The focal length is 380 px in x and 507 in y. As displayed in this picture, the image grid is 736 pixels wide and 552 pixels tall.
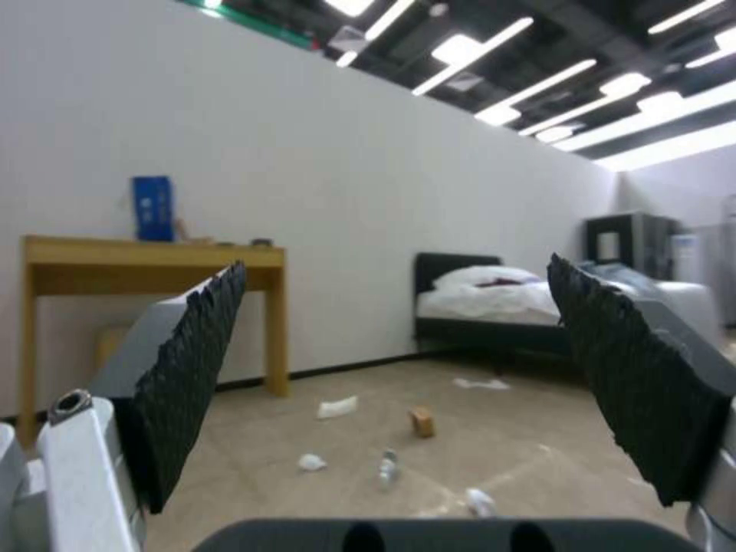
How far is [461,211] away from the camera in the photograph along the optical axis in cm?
424.1

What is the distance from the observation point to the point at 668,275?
17.704 feet

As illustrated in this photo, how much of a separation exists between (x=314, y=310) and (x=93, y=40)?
2.039m

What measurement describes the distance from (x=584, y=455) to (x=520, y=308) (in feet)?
4.503

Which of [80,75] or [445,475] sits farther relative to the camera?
[80,75]

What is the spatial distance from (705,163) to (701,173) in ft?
0.364

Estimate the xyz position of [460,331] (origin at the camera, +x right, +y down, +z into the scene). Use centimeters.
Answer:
(80.8, 36.7, 334.5)

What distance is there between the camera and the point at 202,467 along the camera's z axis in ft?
5.064

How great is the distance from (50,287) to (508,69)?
7.231 m

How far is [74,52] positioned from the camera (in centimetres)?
231.5

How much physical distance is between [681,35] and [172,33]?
7.689 metres

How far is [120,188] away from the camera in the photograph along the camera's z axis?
95.53 inches

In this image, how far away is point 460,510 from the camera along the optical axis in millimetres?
1191

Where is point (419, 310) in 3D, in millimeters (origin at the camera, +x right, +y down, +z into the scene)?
(498, 255, 3754)

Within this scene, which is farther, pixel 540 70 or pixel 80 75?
pixel 540 70

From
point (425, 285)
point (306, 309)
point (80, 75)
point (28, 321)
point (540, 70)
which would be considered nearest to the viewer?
point (28, 321)

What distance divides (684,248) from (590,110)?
13.176 feet

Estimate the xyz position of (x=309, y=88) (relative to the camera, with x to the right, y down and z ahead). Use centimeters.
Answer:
(-52.6, -122.4, 322.7)

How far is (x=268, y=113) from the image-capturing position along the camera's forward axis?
118.49 inches

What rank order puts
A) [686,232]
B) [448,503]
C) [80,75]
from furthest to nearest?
[686,232], [80,75], [448,503]

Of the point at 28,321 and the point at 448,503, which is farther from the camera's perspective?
the point at 28,321

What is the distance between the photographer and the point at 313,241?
3192 millimetres

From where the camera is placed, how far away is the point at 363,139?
353.2 centimetres
